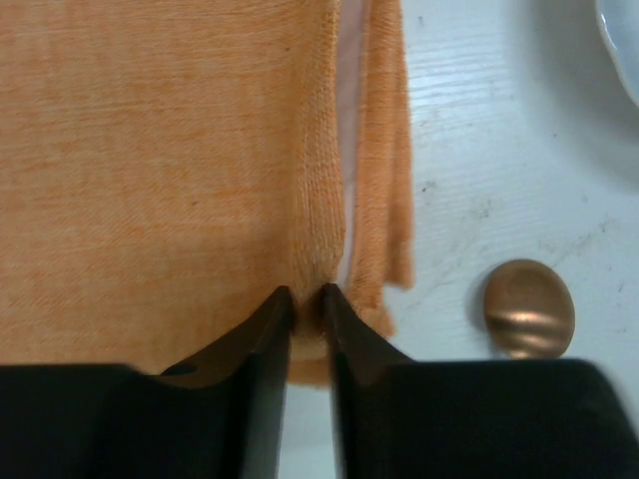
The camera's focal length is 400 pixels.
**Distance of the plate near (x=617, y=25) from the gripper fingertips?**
15.9 centimetres.

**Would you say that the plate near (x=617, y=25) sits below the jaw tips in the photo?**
No.

